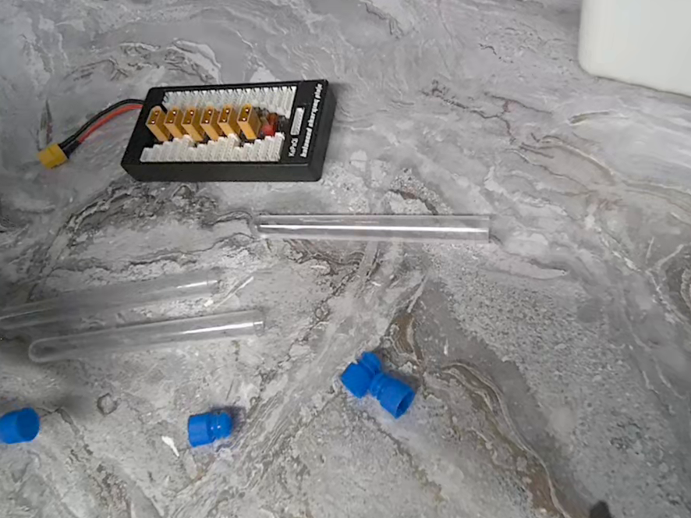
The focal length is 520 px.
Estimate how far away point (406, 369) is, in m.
0.283
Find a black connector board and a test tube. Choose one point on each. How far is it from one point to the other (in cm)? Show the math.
Black connector board: pixel (247, 129), depth ≈ 35.3 cm
Test tube: pixel (122, 296), depth ≈ 33.8 cm
Offset in the image plane ≈ 12.8 cm
Depth offset = 35.3 − 33.8 = 1.5 cm
Distance = √(offset in the image plane² + depth offset²) = √(12.8² + 1.5²) = 12.9 cm
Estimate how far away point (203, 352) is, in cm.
31.0
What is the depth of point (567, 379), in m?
0.265
